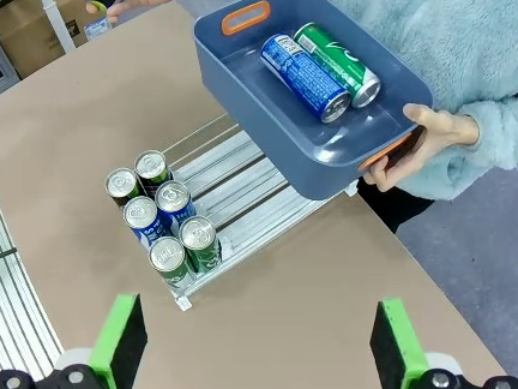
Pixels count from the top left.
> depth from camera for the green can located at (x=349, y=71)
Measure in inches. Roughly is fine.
21
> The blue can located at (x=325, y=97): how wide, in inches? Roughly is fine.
2
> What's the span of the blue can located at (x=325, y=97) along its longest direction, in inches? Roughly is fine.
5
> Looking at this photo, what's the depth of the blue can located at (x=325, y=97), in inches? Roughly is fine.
20
